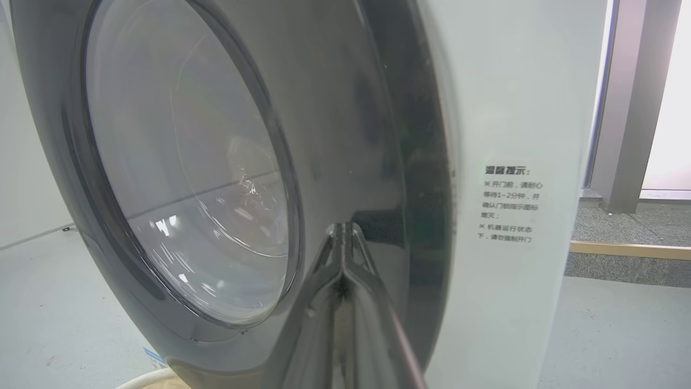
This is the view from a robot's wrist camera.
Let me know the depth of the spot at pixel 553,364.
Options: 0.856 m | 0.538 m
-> 0.538 m
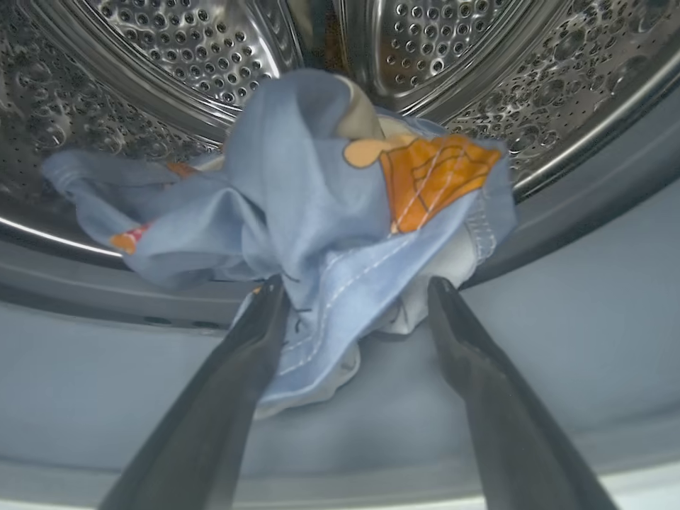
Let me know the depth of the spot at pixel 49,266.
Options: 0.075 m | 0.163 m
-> 0.163 m
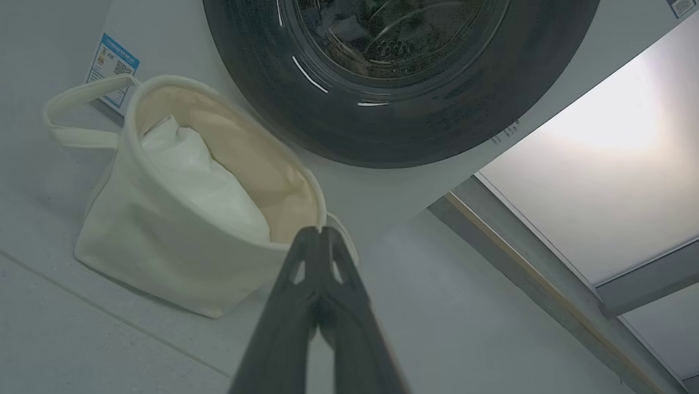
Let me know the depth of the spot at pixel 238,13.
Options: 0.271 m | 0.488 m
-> 0.488 m
